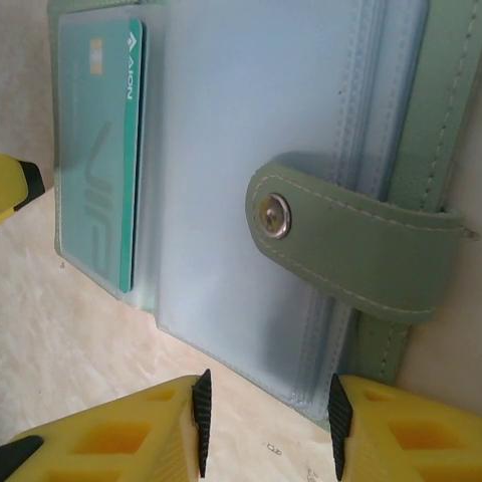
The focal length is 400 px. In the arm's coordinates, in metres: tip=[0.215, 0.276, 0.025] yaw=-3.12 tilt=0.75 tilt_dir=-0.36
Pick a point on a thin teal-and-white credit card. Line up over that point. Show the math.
Thin teal-and-white credit card: at (100, 54)
Spot straight below the gripper: (291, 380)
Gap right in the image ≈ -0.075 m
Gap up in the image ≈ 0.090 m
Image right, in the arm's axes = (cos(yaw), sin(yaw)) = (cos(-3.12), sin(-3.12)) = (-1.000, -0.022)
Image up, in the arm's axes = (-sin(yaw), cos(yaw)) = (0.022, -1.000)
Move = gap right × image right + gap up × image up = -0.075 × (-1.000, -0.022) + 0.090 × (0.022, -1.000) = (0.077, -0.088) m
Goal = tip + move = (0.215, 0.276) + (0.077, -0.088) = (0.292, 0.188) m
Length of the move = √(0.077² + (-0.088)²) = 0.117 m
Lined up before the move (within 0.02 m)? 0.117 ≥ 0.02, so no
